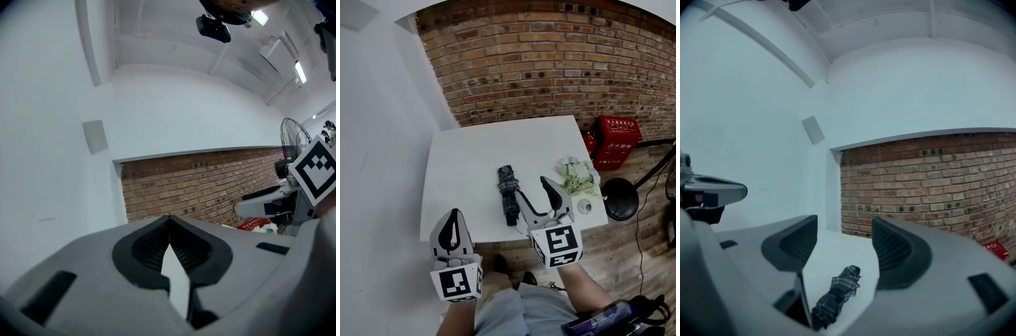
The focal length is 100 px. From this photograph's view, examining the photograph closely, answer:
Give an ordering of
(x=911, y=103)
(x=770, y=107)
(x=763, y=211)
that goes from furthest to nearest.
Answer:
(x=911, y=103)
(x=770, y=107)
(x=763, y=211)

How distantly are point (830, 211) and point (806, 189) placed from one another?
0.268m

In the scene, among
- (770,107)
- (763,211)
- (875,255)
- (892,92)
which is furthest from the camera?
(892,92)

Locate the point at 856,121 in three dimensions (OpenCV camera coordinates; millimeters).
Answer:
(71, -394, 783)

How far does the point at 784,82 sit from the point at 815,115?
0.437m

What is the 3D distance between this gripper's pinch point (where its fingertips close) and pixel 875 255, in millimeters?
479

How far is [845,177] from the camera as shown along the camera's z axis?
919 mm

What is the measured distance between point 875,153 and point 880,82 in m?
0.695

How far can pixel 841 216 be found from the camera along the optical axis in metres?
0.868

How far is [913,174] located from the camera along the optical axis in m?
0.686

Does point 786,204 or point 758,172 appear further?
point 786,204

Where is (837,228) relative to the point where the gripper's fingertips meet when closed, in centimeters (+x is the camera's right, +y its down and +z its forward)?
(-7.6, 50.2, 70.9)

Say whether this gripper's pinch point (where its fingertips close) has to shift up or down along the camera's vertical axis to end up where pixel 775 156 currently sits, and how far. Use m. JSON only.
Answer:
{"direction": "up", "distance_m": 0.123}

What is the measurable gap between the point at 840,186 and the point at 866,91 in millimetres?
942

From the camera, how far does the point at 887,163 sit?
0.782 m

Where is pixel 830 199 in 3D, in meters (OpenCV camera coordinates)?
(-0.143, 0.260, 0.791)

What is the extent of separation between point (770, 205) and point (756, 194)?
109 mm

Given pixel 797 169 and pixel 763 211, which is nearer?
pixel 763 211

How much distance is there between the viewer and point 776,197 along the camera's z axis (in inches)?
20.46

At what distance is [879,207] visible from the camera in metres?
0.749

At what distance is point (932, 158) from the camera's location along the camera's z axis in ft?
2.084

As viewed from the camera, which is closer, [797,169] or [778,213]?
[778,213]

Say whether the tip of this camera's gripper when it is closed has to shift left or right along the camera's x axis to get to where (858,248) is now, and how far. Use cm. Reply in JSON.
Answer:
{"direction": "right", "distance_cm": 7.2}

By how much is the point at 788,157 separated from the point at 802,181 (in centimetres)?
22.0

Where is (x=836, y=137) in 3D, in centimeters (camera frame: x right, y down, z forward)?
(-10.5, -26.9, 84.2)

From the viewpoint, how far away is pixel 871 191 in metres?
0.799

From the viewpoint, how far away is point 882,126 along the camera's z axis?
0.688 meters
